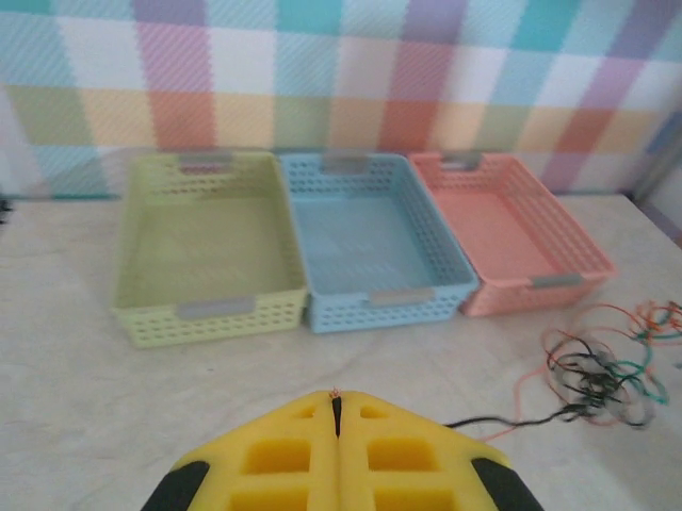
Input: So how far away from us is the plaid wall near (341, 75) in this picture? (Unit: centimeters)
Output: 61.2 centimeters
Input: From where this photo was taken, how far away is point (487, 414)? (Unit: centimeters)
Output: 47.6 centimeters
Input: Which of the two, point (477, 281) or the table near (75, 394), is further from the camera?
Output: point (477, 281)
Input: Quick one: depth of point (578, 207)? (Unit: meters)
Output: 0.808 meters
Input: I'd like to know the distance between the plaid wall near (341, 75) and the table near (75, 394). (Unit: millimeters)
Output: 529 millimeters
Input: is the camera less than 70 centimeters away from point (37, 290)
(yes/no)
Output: yes
